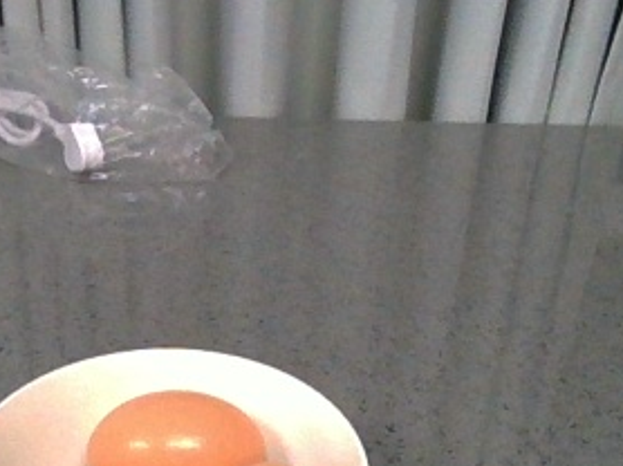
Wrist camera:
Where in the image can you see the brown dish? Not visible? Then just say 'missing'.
missing

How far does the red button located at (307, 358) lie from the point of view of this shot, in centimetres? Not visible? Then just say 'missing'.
missing

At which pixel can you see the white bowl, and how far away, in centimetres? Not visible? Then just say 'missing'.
(12, 458), 26.4 centimetres

